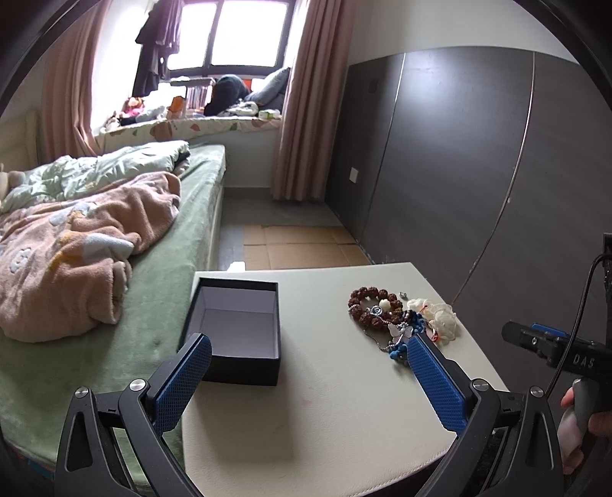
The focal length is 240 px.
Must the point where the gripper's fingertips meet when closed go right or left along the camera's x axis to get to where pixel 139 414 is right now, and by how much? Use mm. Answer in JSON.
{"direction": "left", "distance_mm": 50}

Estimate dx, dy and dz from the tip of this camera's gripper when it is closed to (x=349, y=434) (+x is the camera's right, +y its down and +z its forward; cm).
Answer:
(4.4, 14.1, 6.7)

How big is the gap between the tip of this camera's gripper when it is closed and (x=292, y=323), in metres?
0.192

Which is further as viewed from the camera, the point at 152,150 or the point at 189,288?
the point at 152,150

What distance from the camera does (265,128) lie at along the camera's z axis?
1458 millimetres

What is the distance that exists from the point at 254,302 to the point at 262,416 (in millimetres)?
149

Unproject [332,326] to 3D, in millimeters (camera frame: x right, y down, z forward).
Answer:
(34, 85, 323)

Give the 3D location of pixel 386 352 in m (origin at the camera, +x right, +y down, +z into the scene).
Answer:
(0.107, 0.119, 0.295)

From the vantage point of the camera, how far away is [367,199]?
4.186 ft

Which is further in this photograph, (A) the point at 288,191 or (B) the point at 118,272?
(A) the point at 288,191

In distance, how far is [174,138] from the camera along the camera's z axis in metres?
1.300

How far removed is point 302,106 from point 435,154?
3.246 feet

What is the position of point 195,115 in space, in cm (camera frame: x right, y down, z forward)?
(-91.2, -121.7, 145.9)

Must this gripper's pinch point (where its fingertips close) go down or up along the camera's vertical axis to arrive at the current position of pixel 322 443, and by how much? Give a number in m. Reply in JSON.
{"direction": "down", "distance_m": 0.144}

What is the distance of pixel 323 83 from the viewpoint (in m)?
1.249

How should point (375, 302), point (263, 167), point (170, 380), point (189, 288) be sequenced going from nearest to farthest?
point (170, 380) < point (189, 288) < point (375, 302) < point (263, 167)

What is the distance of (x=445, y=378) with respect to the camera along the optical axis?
0.225ft

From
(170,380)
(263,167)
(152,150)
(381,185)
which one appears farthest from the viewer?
(263,167)

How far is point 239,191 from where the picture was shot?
1700 millimetres

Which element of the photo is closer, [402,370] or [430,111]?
[402,370]

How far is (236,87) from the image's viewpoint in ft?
4.918

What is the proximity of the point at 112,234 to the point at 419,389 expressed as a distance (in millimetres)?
539

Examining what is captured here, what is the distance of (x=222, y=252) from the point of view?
1.166 meters

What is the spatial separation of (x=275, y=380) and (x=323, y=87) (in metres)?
1.686

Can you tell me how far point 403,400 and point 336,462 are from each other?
0.113 m

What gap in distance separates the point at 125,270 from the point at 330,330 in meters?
0.339

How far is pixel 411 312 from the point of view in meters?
0.326
